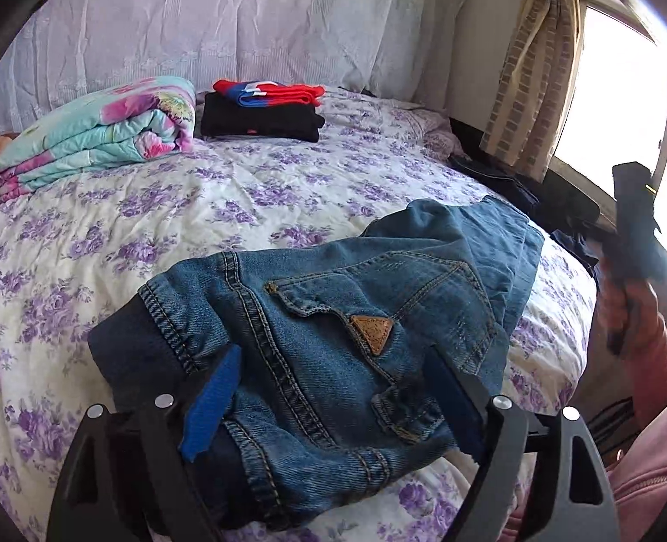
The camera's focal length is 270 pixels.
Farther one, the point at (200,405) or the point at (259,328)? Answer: the point at (259,328)
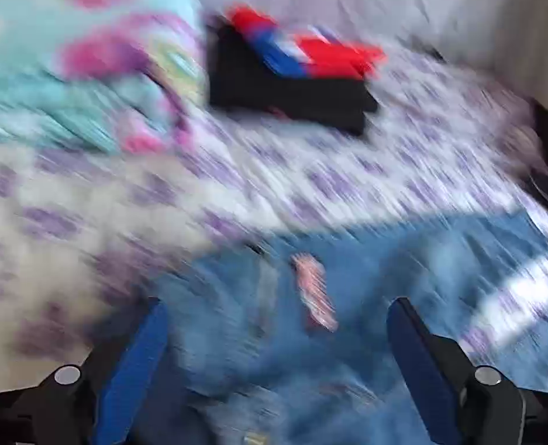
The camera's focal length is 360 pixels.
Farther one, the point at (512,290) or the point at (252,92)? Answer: the point at (252,92)
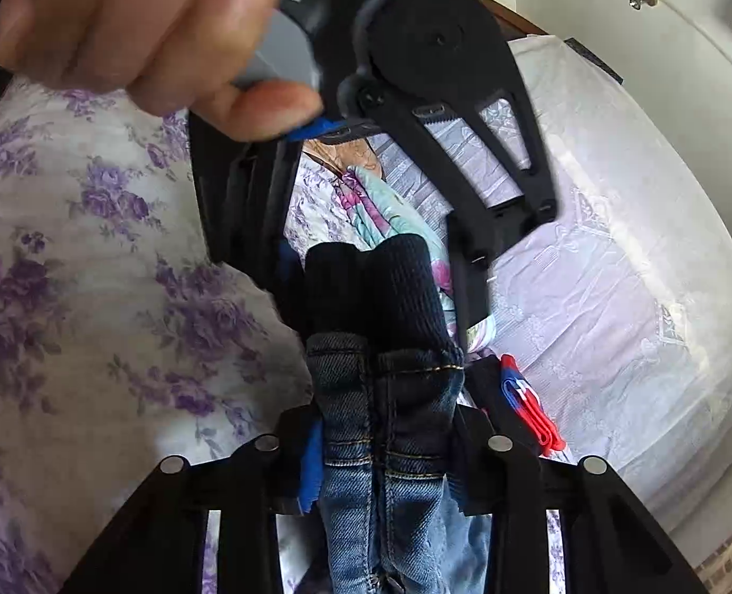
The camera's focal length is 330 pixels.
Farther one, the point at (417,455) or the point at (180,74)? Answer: the point at (417,455)
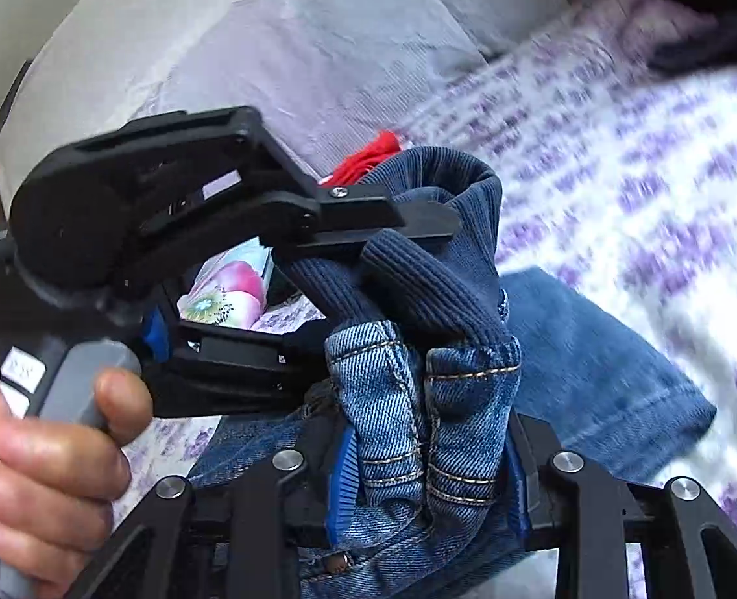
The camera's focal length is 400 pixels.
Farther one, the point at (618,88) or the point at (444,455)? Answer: the point at (618,88)
